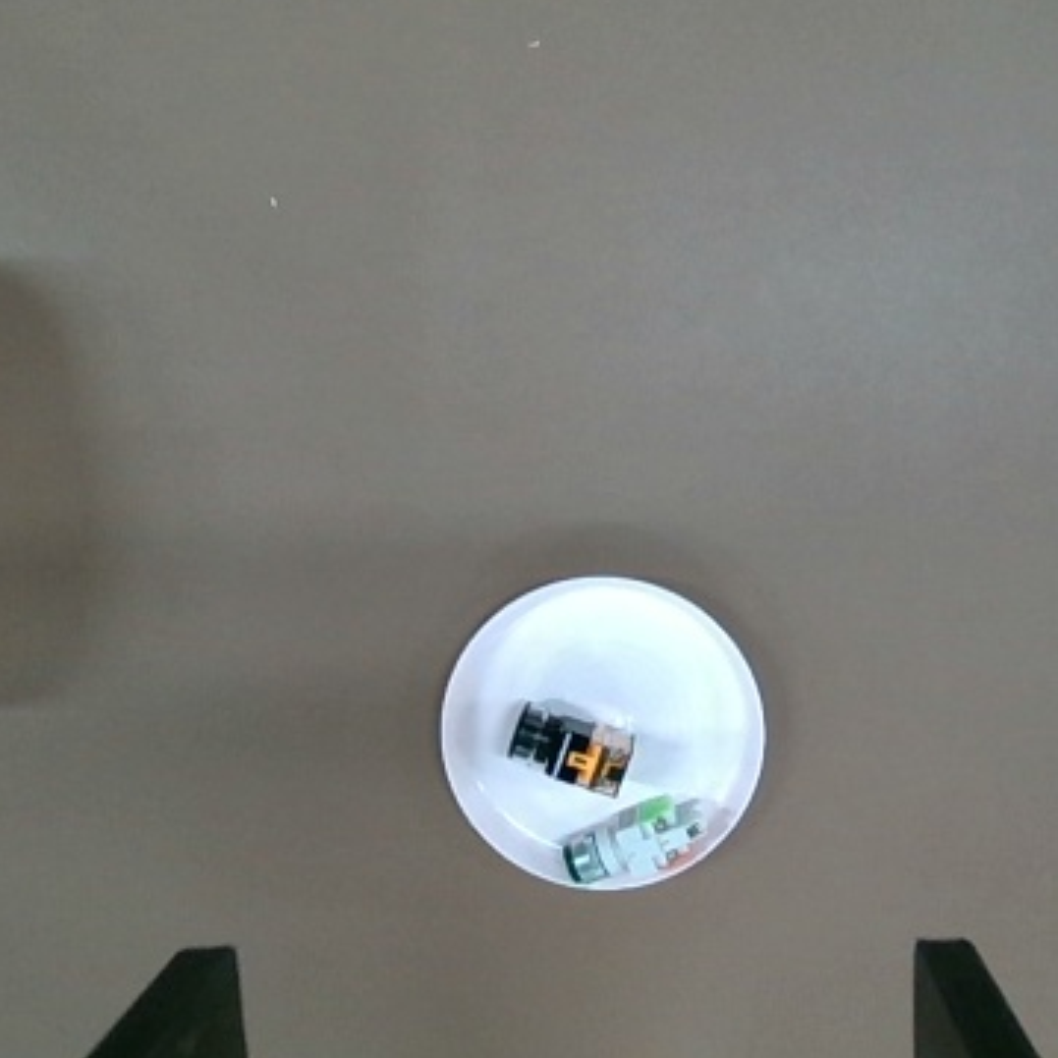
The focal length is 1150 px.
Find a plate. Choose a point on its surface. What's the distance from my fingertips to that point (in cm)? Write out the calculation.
Where the fingertips would meet: at (577, 965), depth ≈ 16.4 cm
Plate: at (629, 655), depth ≈ 65.4 cm
Forward = object depth − fingertip depth = 65.4 − 16.4 = 49.0 cm
Right of the fingertips ≈ -0.3 cm
Down from the fingertips ≈ 0.1 cm
Straight-line distance = √(forward² + right² + down²) = √(49.0² + (-0.3)² + 0.1²) = 49.0 cm
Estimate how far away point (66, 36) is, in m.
0.615
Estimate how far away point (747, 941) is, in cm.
68.3
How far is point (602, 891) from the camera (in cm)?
67.9
